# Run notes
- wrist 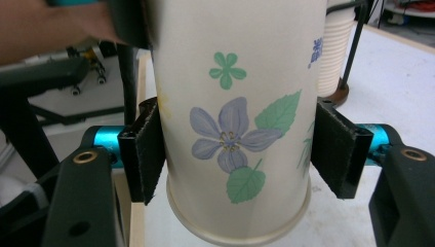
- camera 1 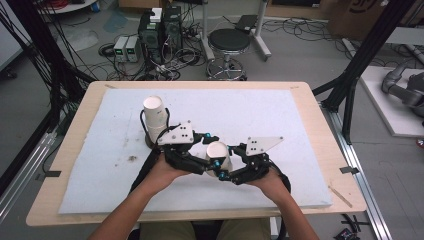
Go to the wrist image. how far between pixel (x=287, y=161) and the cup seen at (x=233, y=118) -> around 2.9 cm
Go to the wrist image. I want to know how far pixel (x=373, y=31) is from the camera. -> around 50.0 cm
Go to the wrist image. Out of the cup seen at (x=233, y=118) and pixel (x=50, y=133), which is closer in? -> the cup seen at (x=233, y=118)
